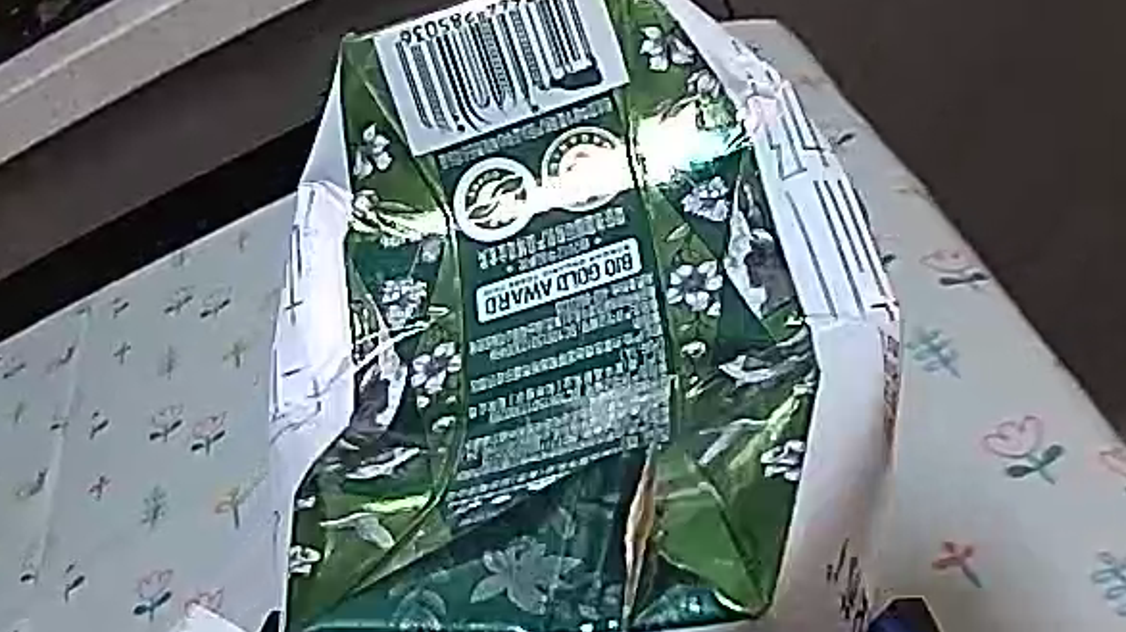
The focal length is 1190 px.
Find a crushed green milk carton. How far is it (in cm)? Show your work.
Location: (587, 356)
Opposite edges: (274, 448), (887, 469)
Apparent size = sqrt((887 - 274)^2 + (469 - 448)^2) = 613 px
Actual size: about 6.4 cm
Depth = focal length * actual size / apparent size = 1190 * 6.4 / 613 = 12.4 cm
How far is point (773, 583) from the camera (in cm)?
9.5
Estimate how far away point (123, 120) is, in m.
0.75
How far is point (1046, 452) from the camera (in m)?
0.28
